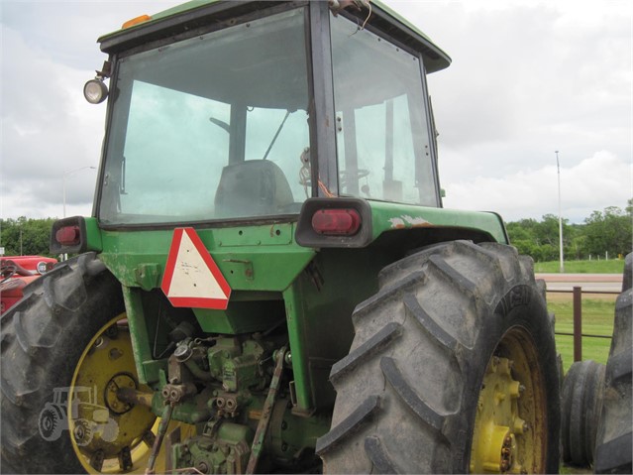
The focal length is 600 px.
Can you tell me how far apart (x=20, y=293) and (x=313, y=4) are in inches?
237

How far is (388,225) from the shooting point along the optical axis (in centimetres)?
236

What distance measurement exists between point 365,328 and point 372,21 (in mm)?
1604

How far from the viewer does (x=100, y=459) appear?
3561 mm

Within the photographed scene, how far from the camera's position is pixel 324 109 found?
8.36 feet

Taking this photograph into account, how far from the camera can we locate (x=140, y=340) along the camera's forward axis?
3219 millimetres

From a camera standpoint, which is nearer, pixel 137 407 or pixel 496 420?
pixel 496 420

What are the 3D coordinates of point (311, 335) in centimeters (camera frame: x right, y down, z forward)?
(-2, 44, 272)

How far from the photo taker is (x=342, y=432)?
2.02 m

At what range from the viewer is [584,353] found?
9336 millimetres

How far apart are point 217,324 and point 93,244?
0.82m

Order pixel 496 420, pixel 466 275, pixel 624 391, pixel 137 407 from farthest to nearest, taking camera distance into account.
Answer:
pixel 137 407 > pixel 496 420 > pixel 466 275 > pixel 624 391

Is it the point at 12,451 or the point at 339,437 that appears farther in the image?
the point at 12,451

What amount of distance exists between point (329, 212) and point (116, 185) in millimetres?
1527

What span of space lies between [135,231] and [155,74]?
849 millimetres

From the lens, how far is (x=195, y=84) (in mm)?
3096

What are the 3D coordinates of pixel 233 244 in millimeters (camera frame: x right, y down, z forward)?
(-372, 31, 2689)

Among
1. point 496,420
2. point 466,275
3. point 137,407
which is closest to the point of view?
point 466,275

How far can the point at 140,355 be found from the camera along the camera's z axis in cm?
321

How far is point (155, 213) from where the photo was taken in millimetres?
3086

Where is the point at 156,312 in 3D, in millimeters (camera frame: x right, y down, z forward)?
(-885, 415, 3322)

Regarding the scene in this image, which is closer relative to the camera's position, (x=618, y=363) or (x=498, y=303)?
(x=618, y=363)

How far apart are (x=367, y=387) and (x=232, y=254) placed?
92cm
